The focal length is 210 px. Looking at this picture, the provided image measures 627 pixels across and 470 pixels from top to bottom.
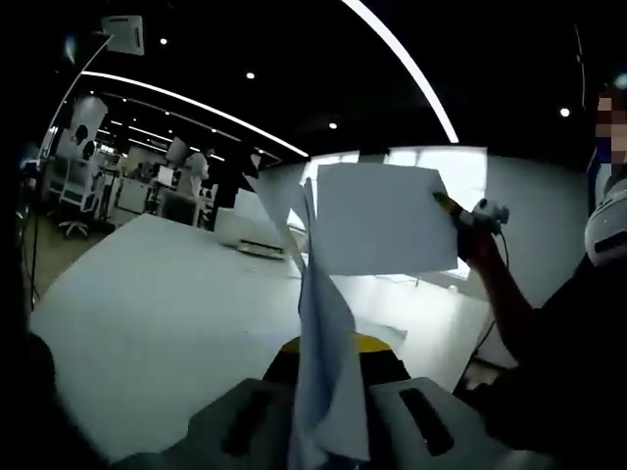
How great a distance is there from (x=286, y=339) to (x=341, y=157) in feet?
14.135

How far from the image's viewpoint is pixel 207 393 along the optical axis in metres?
0.121

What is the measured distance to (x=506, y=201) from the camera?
1.907 metres

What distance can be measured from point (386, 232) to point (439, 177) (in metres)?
0.160

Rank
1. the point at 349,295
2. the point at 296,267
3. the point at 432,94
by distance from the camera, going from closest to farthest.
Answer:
the point at 349,295
the point at 296,267
the point at 432,94

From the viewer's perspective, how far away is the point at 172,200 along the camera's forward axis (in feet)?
5.013

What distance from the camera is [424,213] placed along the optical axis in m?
0.382

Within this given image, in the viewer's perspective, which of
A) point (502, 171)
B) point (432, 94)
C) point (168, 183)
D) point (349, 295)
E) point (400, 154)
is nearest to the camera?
point (349, 295)

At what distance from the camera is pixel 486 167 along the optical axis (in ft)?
7.122

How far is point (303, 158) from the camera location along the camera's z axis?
17.309 ft

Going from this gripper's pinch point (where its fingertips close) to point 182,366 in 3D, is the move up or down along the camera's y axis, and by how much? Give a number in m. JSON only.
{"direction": "down", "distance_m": 0.082}

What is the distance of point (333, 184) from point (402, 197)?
5.25 inches

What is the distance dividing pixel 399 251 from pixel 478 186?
271.8 centimetres

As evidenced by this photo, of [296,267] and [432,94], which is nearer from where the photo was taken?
[296,267]

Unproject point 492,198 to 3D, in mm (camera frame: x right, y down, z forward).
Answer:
(2105, -494, 2065)

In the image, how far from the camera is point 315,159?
15.920 ft

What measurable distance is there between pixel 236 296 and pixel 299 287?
0.250 meters

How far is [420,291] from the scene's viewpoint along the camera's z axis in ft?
4.050

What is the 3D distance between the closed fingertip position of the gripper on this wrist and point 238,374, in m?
0.144

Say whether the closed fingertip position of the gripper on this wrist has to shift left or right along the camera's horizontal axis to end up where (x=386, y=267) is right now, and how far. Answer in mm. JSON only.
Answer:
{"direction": "right", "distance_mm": 109}

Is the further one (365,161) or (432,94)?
(365,161)

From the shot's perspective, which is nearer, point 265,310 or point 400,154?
point 265,310

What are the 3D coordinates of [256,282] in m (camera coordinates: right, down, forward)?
(-0.196, 0.121, 0.507)

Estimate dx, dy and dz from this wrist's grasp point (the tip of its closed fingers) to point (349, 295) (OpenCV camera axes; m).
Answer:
(0.064, 0.148, 0.551)

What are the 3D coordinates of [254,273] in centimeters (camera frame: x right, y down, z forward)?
(-22.9, 11.2, 58.0)

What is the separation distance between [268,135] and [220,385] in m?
4.548

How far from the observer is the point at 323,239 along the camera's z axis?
1.241 feet
